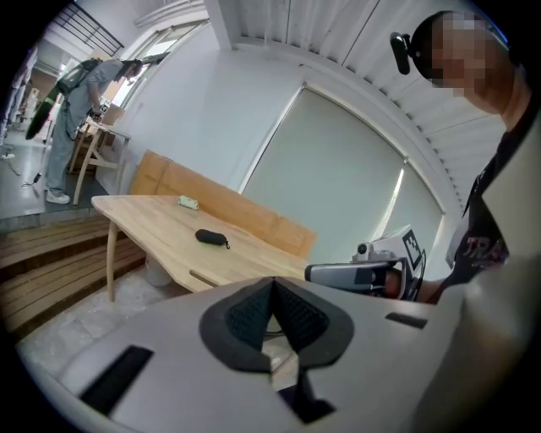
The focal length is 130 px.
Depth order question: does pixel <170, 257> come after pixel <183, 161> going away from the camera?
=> no
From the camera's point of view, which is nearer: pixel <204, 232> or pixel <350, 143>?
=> pixel <204, 232>
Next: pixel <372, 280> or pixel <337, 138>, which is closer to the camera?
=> pixel <372, 280>
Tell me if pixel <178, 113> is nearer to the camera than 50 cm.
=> no
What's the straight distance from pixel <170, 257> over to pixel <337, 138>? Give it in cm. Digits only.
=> 174.0
